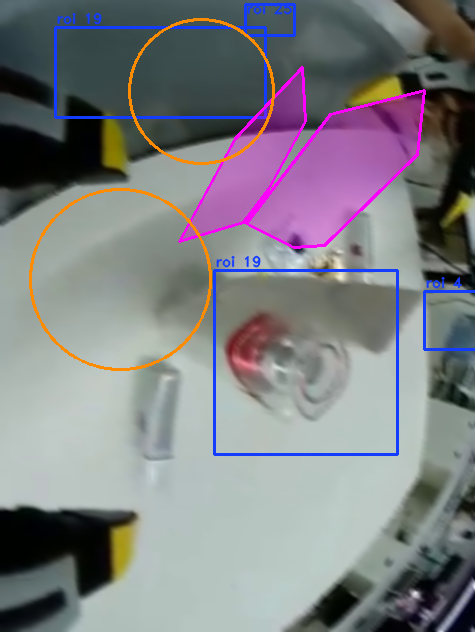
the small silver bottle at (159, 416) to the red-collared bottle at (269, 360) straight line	0.134 m
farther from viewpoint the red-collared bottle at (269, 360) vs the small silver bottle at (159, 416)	the small silver bottle
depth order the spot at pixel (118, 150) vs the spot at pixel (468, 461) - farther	the spot at pixel (468, 461)
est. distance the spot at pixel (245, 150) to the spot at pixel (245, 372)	0.244 m
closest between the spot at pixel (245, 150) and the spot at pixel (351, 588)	the spot at pixel (245, 150)
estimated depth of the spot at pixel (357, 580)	1.363 m
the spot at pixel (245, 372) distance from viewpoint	0.150 m
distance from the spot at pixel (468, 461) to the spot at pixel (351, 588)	2.130 m
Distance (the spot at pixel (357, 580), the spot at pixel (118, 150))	2.576 m
